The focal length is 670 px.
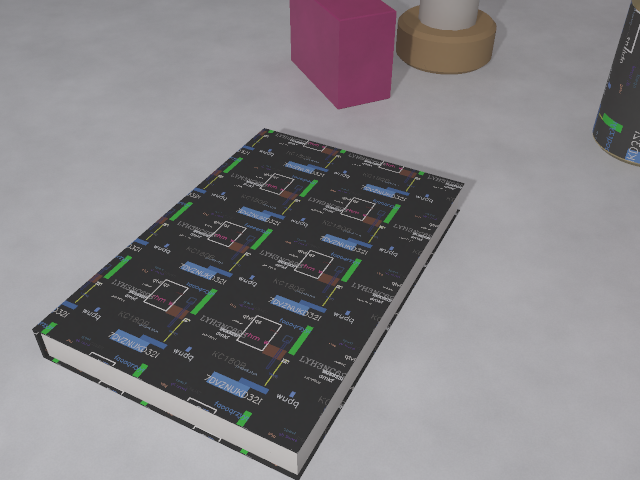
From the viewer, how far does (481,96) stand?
0.567 meters

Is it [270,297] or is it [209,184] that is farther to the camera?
[209,184]

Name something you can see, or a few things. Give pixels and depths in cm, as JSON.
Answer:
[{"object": "book", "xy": [259, 295], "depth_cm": 34.9}]

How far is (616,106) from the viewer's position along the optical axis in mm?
472

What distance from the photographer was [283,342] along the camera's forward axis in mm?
324

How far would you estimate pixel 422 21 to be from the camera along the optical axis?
59.9 centimetres

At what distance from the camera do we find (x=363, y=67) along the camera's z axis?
21.00 inches

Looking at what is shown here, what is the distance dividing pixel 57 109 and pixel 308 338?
343mm

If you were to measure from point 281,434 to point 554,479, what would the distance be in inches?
4.80

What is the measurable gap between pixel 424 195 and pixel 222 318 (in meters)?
0.156

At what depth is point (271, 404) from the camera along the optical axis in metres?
0.296

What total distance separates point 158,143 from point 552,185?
29.1 cm

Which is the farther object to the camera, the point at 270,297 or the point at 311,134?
the point at 311,134

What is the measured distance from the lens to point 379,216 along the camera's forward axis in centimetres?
40.1

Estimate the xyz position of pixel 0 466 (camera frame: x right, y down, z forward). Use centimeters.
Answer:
(-14.3, 10.1, 29.7)

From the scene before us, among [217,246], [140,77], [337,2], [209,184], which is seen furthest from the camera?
[140,77]

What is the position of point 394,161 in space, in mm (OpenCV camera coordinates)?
(55, -58, 489)

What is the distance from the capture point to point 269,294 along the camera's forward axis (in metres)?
0.350
